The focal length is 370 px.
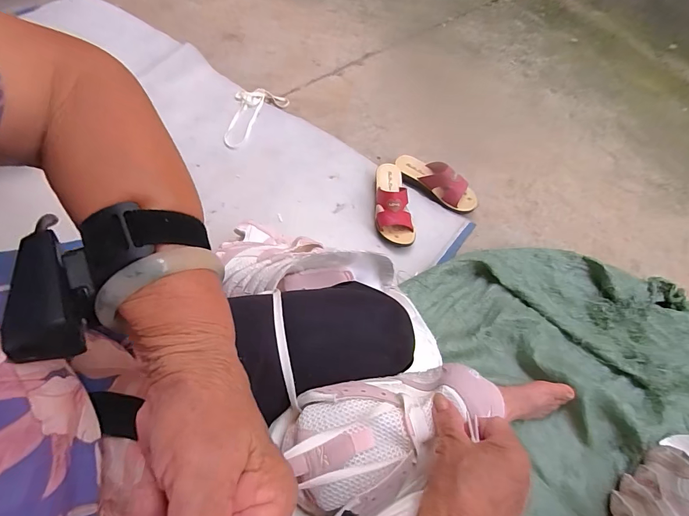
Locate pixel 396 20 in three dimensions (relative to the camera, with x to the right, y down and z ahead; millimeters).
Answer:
(188, -859, 1336)

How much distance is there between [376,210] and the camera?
0.897 m

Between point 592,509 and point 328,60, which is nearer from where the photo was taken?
point 592,509

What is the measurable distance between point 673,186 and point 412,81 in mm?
789

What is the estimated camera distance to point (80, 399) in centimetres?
21.9

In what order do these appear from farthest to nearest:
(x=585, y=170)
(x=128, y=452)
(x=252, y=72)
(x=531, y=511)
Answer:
(x=252, y=72) > (x=585, y=170) > (x=531, y=511) > (x=128, y=452)

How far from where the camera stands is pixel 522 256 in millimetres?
853

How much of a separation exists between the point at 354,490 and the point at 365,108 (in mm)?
1005

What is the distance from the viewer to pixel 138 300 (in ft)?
0.581

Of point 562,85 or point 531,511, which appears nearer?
point 531,511

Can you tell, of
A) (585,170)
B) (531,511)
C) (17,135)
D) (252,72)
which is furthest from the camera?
(252,72)

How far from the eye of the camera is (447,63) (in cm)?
124.5

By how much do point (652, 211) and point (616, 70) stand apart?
0.593 m

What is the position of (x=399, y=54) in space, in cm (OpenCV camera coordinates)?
(18.4, -68.0, 123.8)

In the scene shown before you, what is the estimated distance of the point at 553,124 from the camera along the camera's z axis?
112.5 centimetres

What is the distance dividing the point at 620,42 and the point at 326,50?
3.442ft

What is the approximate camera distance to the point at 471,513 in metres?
0.236

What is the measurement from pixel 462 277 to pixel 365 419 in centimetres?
57.6

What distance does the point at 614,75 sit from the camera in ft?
4.042

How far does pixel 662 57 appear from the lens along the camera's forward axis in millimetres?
1295

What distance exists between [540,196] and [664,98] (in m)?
0.676

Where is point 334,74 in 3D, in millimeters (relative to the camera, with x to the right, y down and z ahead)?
(-30, -579, 1169)

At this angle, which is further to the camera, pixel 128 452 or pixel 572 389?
pixel 572 389
